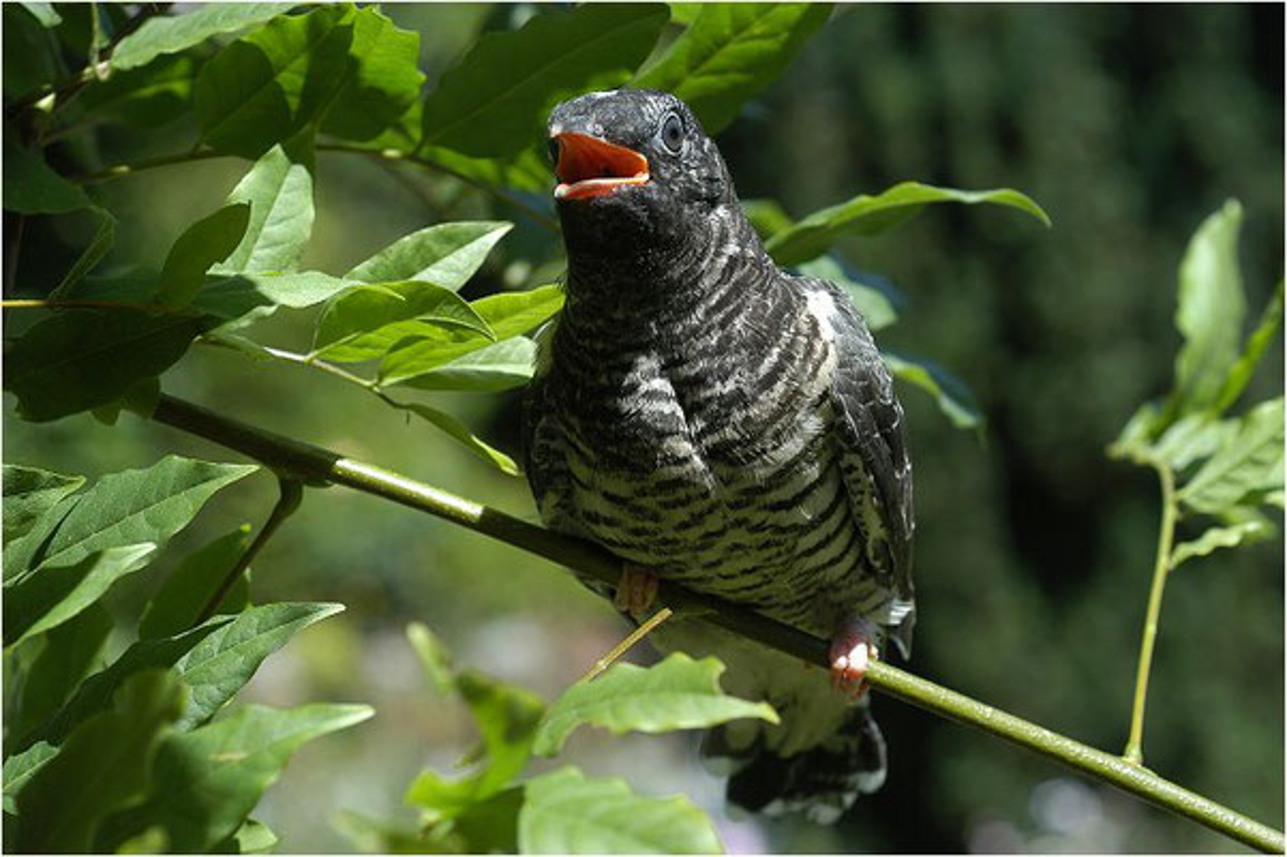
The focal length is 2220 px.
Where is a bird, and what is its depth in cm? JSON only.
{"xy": [722, 442], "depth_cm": 59.3}
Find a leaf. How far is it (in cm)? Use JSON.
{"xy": [879, 217], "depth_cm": 54.3}
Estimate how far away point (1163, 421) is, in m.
0.631
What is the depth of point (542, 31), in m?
0.527
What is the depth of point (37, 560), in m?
0.435
